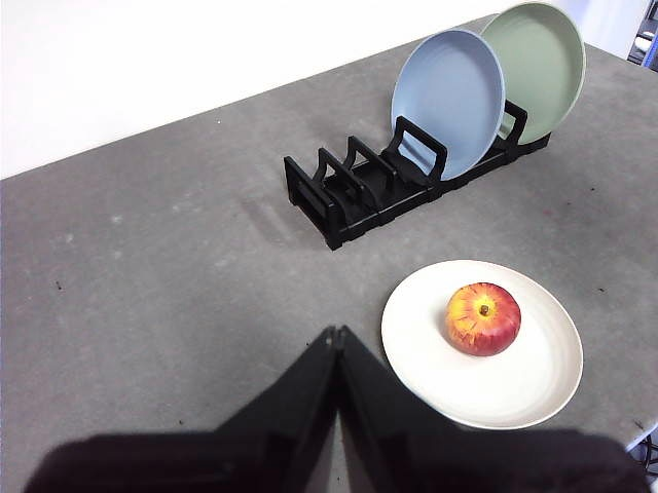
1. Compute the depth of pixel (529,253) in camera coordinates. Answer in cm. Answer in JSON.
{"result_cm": 58.7}
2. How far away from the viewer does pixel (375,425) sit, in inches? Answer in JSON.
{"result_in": 3.1}
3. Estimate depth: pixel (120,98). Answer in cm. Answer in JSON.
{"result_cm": 75.4}
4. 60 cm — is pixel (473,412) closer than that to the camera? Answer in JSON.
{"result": true}
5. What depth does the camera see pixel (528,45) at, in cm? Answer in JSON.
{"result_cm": 68.8}
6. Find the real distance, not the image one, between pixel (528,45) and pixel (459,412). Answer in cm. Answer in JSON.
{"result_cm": 53.9}
